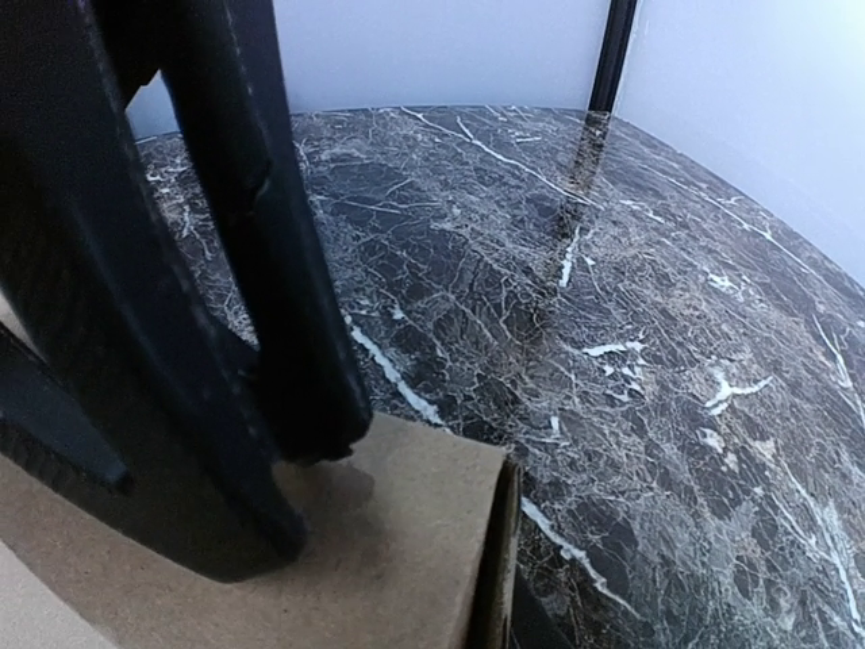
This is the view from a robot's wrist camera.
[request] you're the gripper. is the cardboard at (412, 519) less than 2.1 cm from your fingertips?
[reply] no
